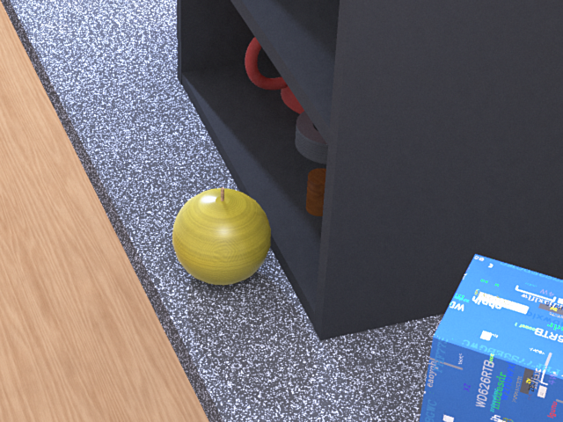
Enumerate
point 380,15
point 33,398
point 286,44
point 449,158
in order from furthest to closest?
point 33,398, point 286,44, point 449,158, point 380,15

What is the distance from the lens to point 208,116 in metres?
1.015

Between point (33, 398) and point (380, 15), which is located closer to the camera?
point (380, 15)

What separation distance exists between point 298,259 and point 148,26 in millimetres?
383

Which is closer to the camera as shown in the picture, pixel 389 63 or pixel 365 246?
pixel 389 63

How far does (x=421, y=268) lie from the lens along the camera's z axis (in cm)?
81.5

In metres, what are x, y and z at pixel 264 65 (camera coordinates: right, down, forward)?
(-0.015, -0.130, 1.085)

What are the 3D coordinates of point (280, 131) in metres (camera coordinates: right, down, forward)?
(-0.001, -0.066, 1.002)

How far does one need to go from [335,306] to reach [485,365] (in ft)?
0.869

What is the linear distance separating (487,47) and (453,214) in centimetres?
12.4

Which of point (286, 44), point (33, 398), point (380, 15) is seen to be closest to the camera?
point (380, 15)

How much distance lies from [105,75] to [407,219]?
405mm

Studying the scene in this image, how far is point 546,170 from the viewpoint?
2.624ft

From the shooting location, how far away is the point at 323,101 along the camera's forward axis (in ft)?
2.488

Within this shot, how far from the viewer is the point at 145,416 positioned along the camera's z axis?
192.3 cm

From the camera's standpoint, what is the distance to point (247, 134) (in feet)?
3.266

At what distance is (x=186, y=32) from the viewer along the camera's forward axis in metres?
1.047

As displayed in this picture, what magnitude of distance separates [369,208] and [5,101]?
6.542ft

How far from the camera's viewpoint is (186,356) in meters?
0.818

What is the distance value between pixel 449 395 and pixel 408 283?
0.830 ft

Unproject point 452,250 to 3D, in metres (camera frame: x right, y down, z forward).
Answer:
(0.115, 0.026, 0.815)

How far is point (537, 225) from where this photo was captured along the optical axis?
82.9cm
